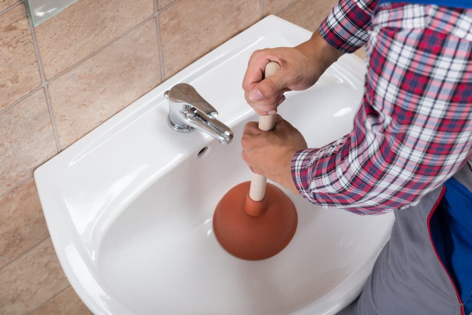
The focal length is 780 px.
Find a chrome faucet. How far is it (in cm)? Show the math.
Position in the image: (195, 113)
Opposite edges: (165, 91), (231, 141)
Size in the image = sqrt((231 - 165)^2 + (141 - 91)^2) = 83 px
Real size ≈ 13.9 cm
Distance = focal length * real size / size in the image = 780 * 13.9 / 83 = 130.6 cm
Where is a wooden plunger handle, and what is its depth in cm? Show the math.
Position in the image: (264, 126)
Opposite edges: (256, 200), (273, 61)
Size in the image = sqrt((273 - 256)^2 + (200 - 61)^2) = 140 px
Real size ≈ 23.9 cm
Distance = focal length * real size / size in the image = 780 * 23.9 / 140 = 133.2 cm
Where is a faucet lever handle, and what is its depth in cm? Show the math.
Position in the image: (191, 99)
Opposite edges: (171, 88), (217, 114)
Size in the image = sqrt((217 - 171)^2 + (114 - 88)^2) = 53 px
Real size ≈ 8.8 cm
Distance = focal length * real size / size in the image = 780 * 8.8 / 53 = 129.5 cm
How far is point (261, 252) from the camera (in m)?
1.404
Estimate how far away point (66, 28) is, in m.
1.212
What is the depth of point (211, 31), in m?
1.453
